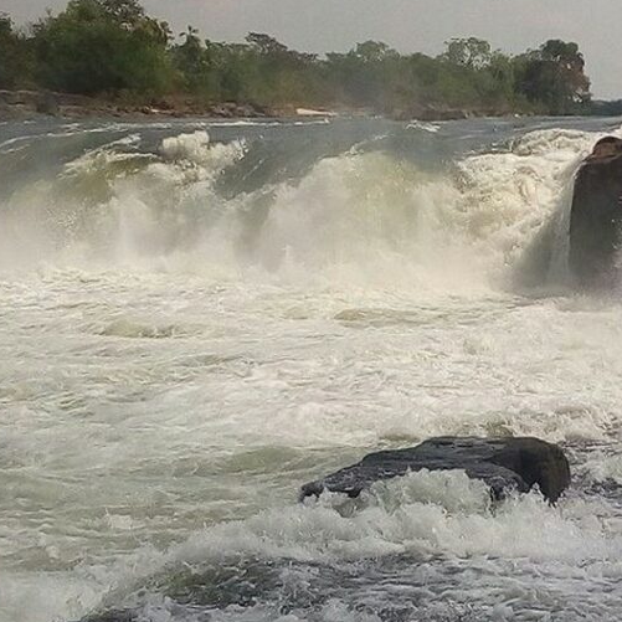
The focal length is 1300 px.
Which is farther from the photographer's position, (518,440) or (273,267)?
(273,267)

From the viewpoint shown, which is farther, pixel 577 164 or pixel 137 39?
pixel 137 39

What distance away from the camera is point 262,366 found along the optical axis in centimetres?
1193

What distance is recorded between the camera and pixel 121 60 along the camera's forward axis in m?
53.3

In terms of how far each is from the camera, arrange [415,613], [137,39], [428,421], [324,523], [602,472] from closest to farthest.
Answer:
1. [415,613]
2. [324,523]
3. [602,472]
4. [428,421]
5. [137,39]

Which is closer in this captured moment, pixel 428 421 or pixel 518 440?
pixel 518 440

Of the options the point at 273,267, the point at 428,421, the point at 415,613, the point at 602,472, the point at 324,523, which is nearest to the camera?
the point at 415,613

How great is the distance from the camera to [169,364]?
39.8ft

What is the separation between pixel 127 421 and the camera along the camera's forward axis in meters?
10.0

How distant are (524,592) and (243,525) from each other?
1651 mm

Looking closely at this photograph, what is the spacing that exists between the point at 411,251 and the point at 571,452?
10.5 m

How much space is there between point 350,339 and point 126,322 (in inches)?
103

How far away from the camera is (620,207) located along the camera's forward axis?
1684 centimetres

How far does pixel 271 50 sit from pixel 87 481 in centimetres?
6799

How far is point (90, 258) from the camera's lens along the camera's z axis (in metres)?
20.2

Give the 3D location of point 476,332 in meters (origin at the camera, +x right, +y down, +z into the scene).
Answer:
(1.73, 0.22, 13.73)

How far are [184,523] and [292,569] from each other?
1421mm

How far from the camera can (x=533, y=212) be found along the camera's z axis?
63.4ft

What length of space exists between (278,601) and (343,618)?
40 cm

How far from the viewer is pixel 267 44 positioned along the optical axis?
74959 mm

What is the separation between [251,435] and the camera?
31.4 feet

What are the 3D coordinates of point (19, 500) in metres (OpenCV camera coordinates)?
(-1.81, 1.18, 8.04)

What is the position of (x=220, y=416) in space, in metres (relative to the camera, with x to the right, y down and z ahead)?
(-0.71, 0.82, 10.11)
